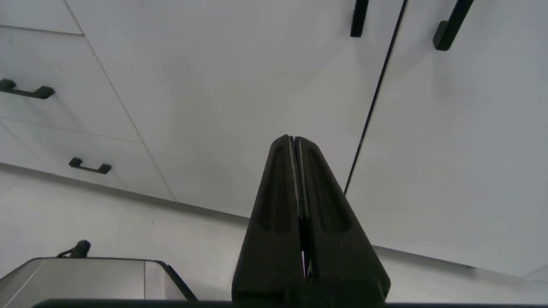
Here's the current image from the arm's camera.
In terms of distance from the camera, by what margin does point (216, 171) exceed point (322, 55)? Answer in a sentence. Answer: The difference in camera distance, point (216, 171) minus point (322, 55), is 24.1 centimetres.
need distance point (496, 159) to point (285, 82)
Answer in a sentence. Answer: distance from point (496, 159) to point (285, 82) is roughly 31.5 centimetres
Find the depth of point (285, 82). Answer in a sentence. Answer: The scene depth at point (285, 82) is 36.5 centimetres.
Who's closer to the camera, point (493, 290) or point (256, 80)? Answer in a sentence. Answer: Of point (493, 290) and point (256, 80), the one in front from the camera's view is point (256, 80).
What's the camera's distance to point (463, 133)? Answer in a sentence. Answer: The camera is separated from point (463, 133) by 37.0 centimetres.
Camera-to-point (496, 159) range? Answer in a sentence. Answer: Measured from the camera, point (496, 159) is 39.1 centimetres away.
